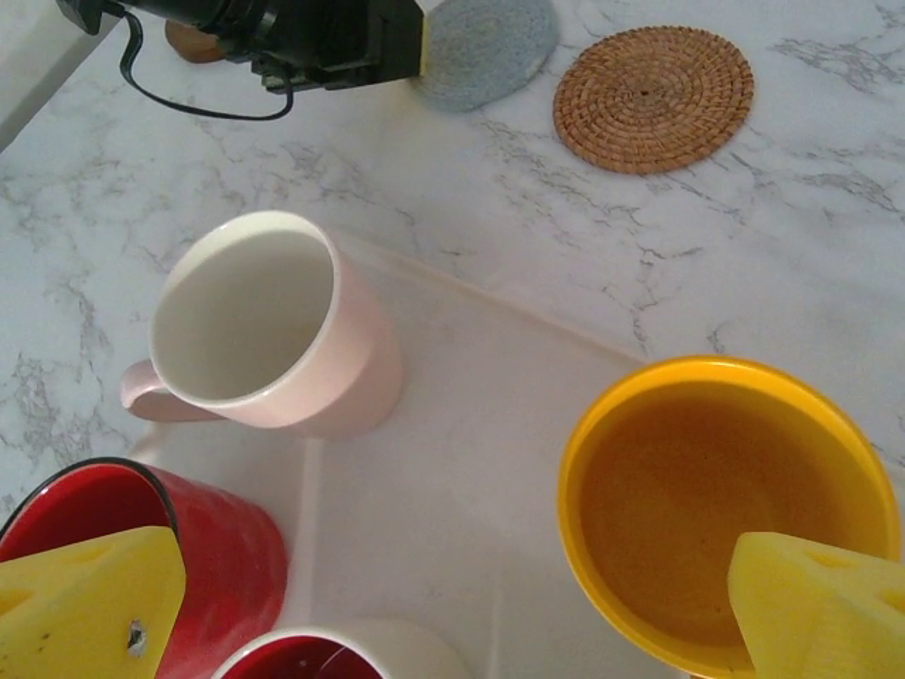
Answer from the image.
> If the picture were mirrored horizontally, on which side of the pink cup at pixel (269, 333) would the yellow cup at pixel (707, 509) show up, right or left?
left
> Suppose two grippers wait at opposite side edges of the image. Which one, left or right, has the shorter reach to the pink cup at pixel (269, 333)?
left
